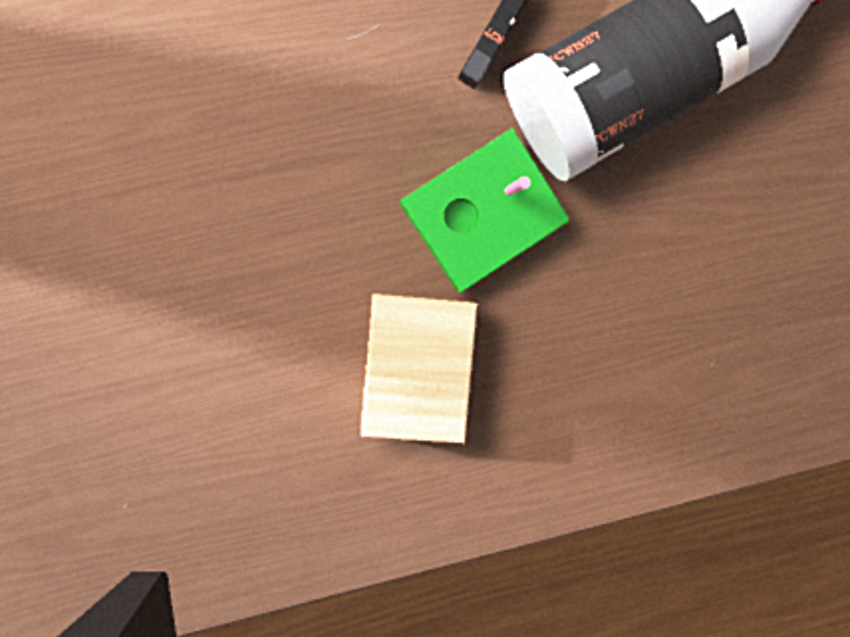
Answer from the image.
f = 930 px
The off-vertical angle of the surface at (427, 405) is 90°.
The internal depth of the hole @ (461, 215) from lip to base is 0.8 centimeters.
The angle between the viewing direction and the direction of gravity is 5°.
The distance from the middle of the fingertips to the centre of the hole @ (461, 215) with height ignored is 8.0 centimeters.
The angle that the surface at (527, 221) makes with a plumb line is 90°.
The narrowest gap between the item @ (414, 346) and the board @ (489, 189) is 0.4 centimeters.
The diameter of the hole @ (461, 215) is 1.6 centimeters.
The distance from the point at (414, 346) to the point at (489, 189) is 7.9 centimeters.
